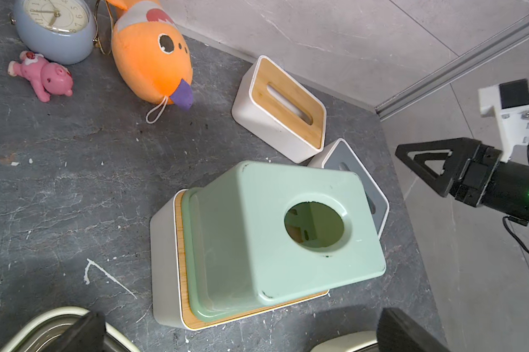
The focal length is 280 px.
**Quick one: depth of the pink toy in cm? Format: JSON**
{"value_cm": 33.2}

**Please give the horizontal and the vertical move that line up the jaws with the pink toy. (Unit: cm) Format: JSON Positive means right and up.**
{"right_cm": -23.1, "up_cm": 3.2}

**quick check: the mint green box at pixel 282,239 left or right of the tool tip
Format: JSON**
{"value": "right"}

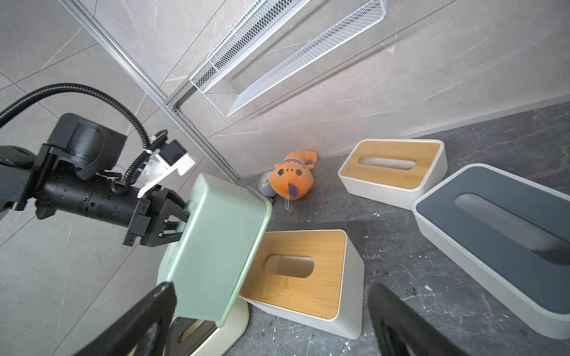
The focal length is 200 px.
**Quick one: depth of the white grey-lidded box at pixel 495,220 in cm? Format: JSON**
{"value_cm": 26.0}

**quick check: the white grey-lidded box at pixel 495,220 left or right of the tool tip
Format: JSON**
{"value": "right"}

